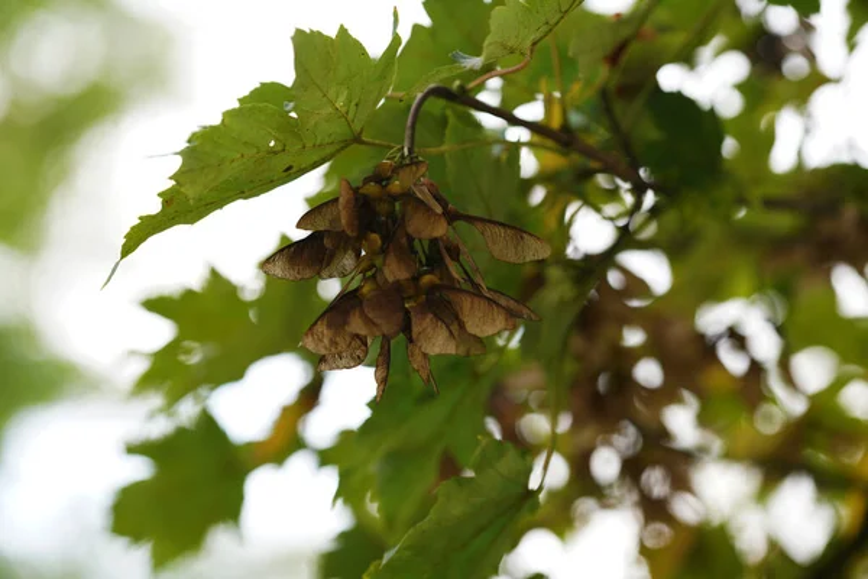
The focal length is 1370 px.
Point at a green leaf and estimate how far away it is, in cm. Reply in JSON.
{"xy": [277, 132], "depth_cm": 41.3}
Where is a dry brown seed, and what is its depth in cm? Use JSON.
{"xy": [508, 241], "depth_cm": 41.7}
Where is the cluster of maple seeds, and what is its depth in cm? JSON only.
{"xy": [401, 274], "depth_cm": 39.6}
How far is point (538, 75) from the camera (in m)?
0.57
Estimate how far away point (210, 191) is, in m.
0.41
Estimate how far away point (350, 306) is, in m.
0.41
